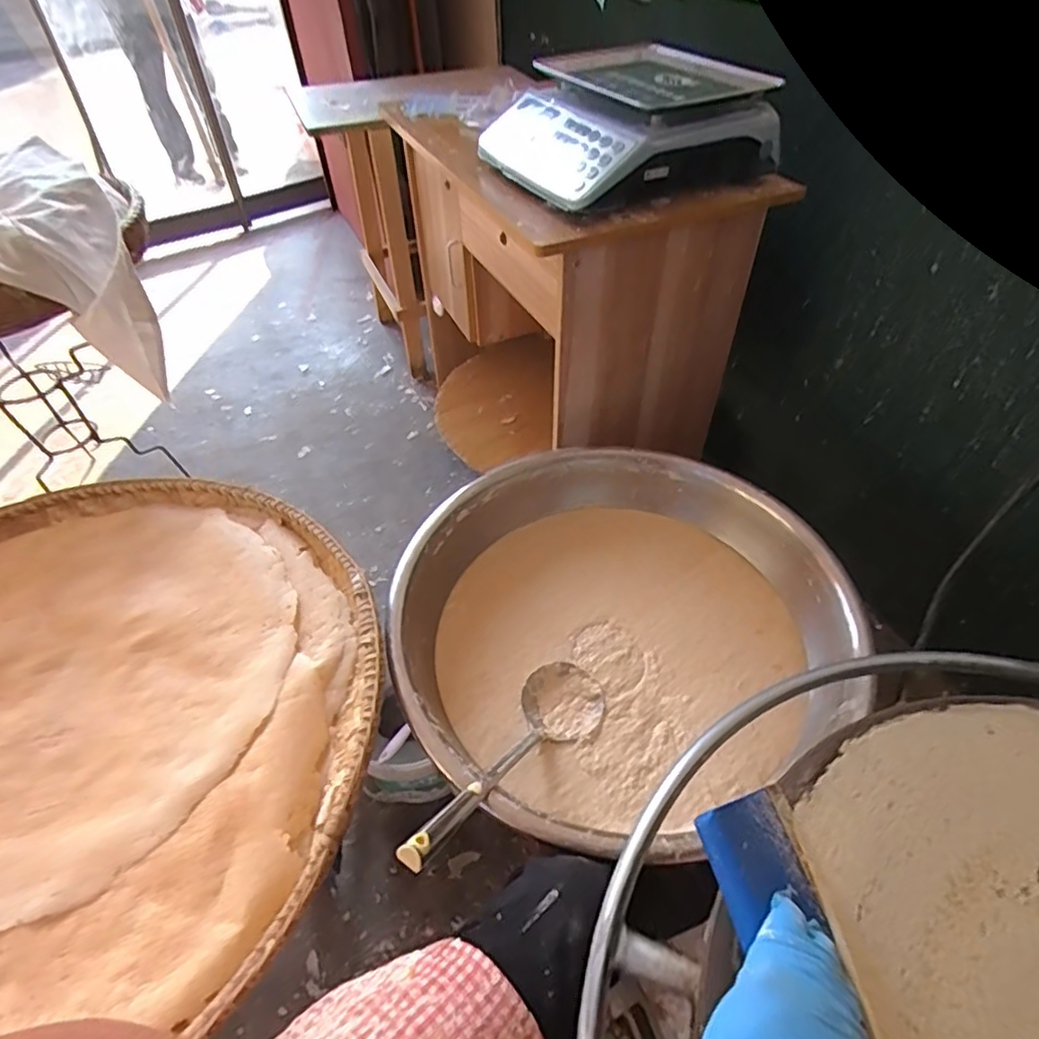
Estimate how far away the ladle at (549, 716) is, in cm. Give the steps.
Opposite edges: (576, 664), (415, 875)
True size ≈ 30.2 cm
Size in pixels = √((576 − 415)² + (875 − 664)²) = 265 px
Focal length ≈ 600 px
Depth = focal length × true size ÷ size in pixels = 600 × 30.2 ÷ 265 = 68.4 cm
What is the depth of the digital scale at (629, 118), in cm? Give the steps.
Opposite edges: (481, 134), (784, 85)
True size ≈ 44.3 cm
Size in pixels = √((784 − 481)² + (134 − 85)²) = 307 px
Depth = focal length × true size ÷ size in pixels = 600 × 44.3 ÷ 307 = 86.6 cm
